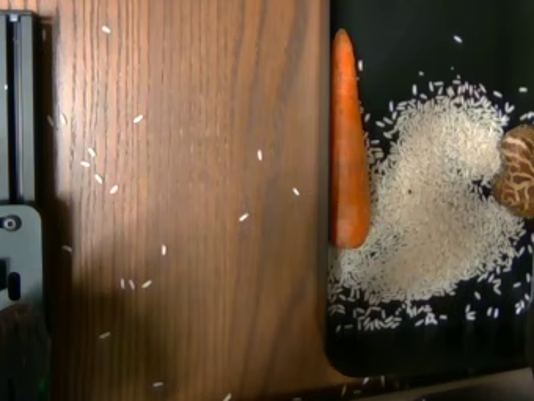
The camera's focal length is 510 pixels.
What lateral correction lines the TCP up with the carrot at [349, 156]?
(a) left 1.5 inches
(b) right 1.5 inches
b
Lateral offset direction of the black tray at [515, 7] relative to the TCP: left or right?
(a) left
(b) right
b
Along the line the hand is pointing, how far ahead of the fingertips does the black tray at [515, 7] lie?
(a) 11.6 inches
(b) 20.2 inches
a
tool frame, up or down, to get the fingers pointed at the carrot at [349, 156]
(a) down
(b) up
a
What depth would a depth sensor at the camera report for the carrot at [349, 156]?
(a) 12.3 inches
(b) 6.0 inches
a
